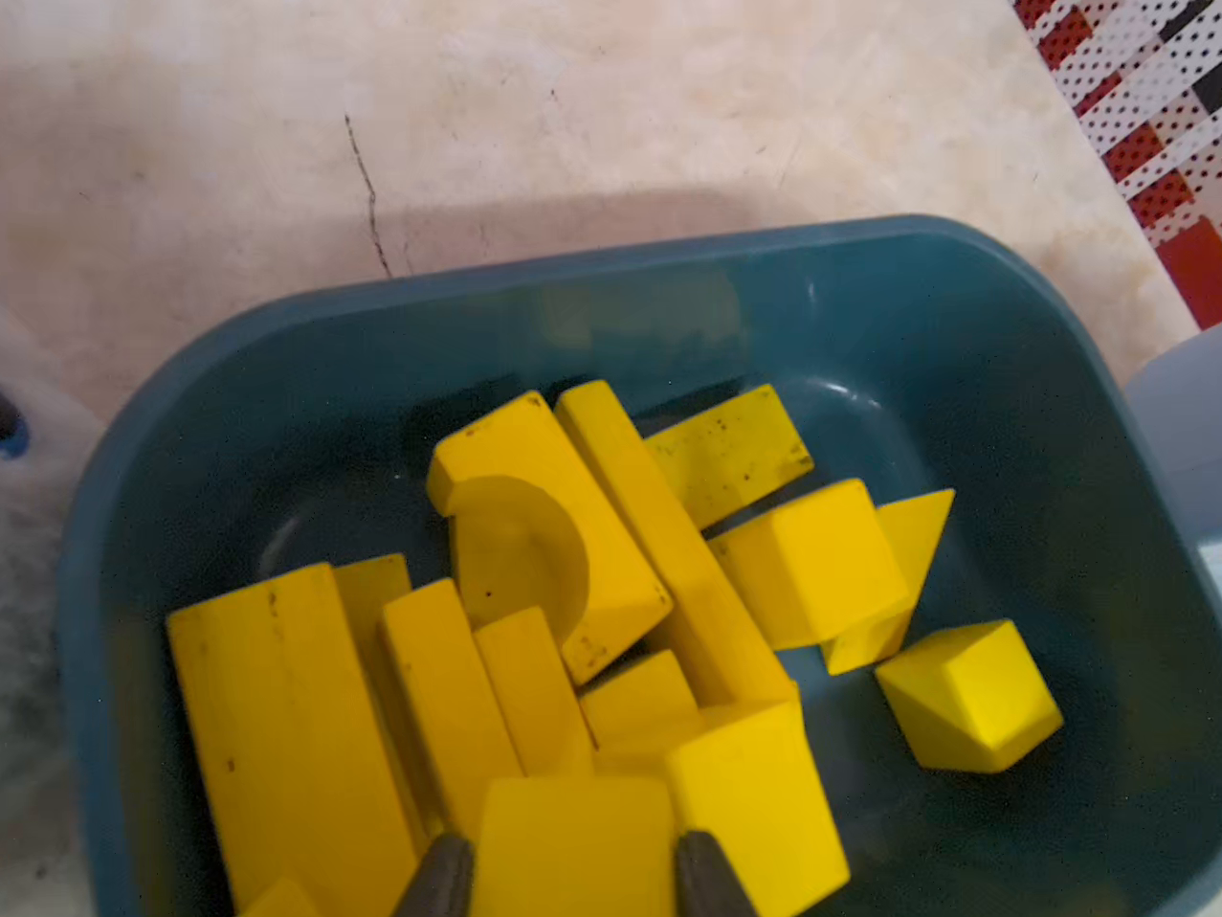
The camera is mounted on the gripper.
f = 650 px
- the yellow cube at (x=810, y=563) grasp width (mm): 35
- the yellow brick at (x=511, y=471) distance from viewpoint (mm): 145
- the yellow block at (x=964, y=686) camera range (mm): 179
